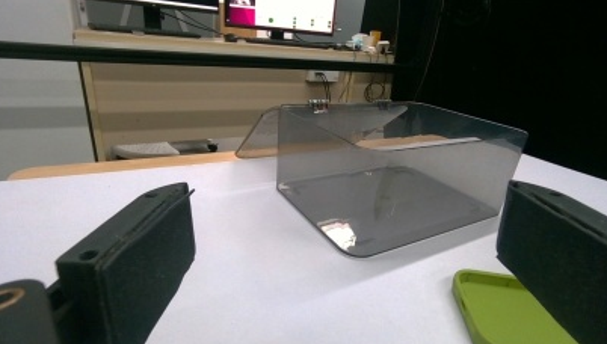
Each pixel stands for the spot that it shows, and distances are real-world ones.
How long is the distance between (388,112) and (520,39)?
101.1 cm

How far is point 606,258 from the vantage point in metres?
0.062

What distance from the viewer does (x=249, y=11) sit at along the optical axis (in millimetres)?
1724

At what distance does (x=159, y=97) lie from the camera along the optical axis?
1.337 m

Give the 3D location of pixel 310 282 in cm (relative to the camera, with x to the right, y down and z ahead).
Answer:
(0.5, 8.4, 24.7)

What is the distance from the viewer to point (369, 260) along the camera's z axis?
0.277m

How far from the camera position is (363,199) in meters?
0.256

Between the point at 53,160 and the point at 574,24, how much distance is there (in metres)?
1.819

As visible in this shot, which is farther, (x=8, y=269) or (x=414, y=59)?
(x=414, y=59)

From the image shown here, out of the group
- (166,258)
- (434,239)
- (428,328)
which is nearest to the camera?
(166,258)

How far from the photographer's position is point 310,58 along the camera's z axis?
1510 mm

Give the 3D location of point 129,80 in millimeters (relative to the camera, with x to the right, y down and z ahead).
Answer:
(-667, -350, 1267)

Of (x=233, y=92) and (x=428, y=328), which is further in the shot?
(x=233, y=92)

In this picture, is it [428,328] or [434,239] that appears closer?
[428,328]

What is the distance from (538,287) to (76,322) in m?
0.099

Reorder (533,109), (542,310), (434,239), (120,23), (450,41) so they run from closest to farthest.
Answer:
(542,310)
(434,239)
(533,109)
(450,41)
(120,23)

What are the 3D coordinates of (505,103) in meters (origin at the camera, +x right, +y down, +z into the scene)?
(0.757, -0.258, 1.210)

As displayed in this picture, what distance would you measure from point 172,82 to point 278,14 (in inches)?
29.79

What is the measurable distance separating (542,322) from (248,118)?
4.750ft

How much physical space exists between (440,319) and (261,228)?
16.8 centimetres

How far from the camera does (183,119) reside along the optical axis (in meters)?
1.420

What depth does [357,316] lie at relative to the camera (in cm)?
21.9

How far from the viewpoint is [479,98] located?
4.298ft
